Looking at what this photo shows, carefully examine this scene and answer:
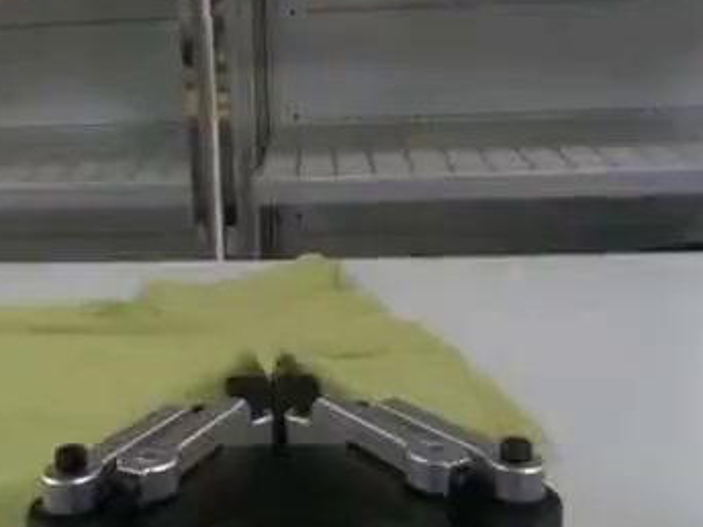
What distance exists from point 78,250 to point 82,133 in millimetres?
254

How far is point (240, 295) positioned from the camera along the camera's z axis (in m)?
0.493

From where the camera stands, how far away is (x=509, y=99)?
1.344m

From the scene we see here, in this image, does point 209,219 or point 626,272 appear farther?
point 209,219

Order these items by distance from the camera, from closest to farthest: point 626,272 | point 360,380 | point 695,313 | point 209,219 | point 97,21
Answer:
point 360,380 → point 695,313 → point 626,272 → point 209,219 → point 97,21

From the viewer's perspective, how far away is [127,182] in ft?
3.293

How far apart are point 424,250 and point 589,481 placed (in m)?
1.101

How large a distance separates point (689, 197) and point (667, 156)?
361 millimetres

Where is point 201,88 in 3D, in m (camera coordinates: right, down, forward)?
(-0.193, -0.223, 0.845)

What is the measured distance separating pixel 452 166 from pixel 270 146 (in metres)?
0.322

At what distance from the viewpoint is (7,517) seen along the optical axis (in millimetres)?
266

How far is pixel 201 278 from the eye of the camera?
1.717 ft

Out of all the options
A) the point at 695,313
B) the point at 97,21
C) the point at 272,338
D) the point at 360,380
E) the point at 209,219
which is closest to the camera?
the point at 360,380

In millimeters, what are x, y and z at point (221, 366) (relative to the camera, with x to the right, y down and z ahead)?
(-79, 62, 404)

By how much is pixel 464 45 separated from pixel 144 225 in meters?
0.722

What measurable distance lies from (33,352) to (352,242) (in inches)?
40.34

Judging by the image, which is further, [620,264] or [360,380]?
[620,264]

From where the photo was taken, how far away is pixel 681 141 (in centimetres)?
117.0

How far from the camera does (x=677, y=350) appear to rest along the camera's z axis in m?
0.441

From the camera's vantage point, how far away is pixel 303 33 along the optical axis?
4.205 feet

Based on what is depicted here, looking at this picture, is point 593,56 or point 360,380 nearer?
point 360,380

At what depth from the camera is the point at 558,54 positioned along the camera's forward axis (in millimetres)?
1317

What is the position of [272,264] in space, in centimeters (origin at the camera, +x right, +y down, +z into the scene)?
(-6.5, 0.1, 54.4)
